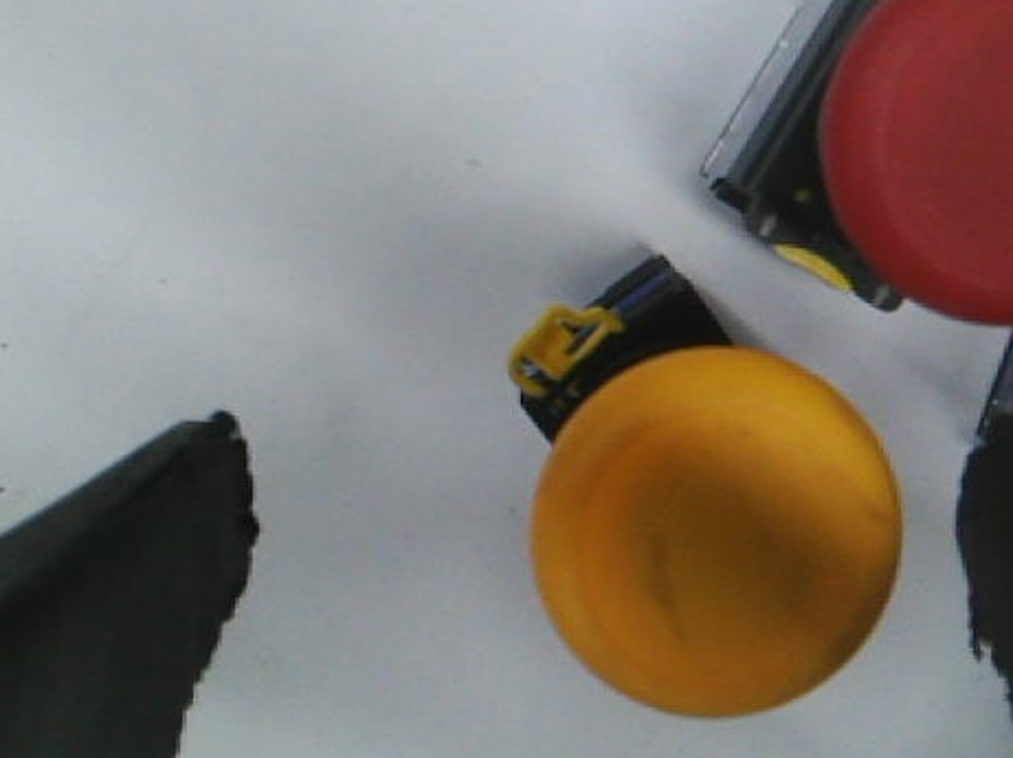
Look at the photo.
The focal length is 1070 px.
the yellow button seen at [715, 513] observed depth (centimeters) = 11.1
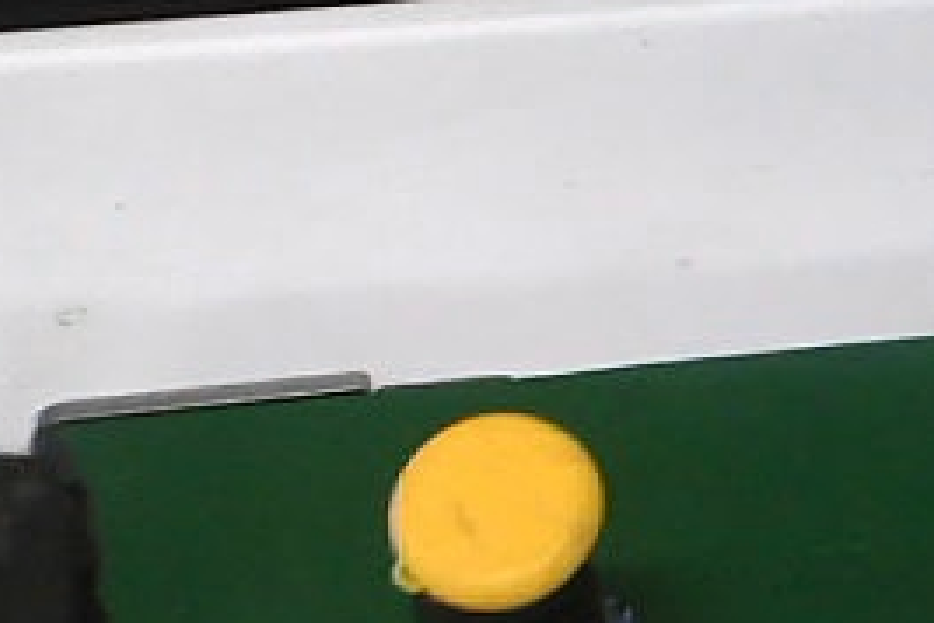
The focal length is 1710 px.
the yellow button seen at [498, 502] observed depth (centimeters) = 29.7
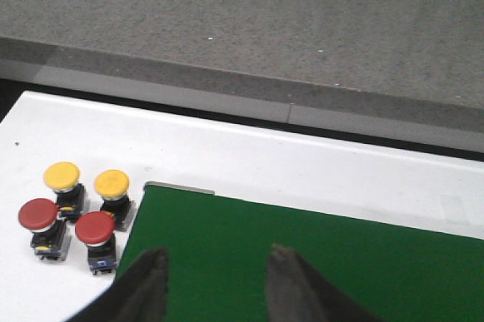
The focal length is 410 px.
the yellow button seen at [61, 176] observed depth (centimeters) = 44.5
